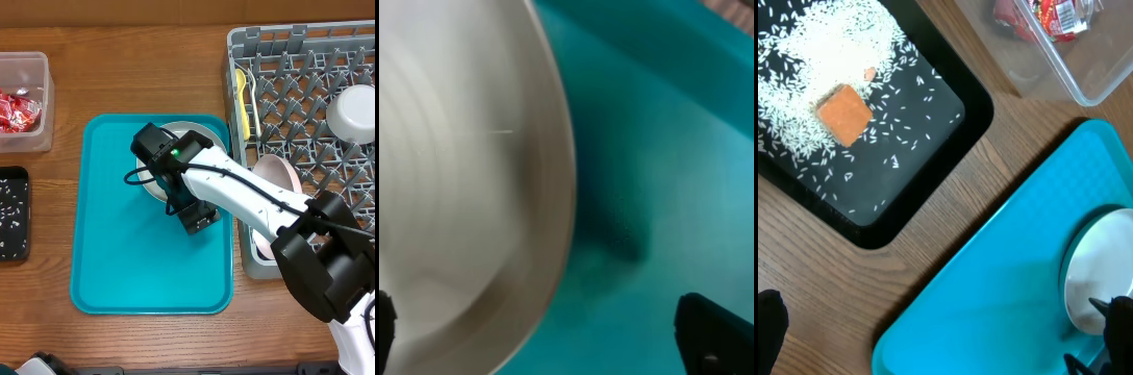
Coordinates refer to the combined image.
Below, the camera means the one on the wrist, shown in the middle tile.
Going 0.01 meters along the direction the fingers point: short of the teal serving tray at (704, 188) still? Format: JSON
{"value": true}

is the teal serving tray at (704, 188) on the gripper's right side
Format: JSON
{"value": true}

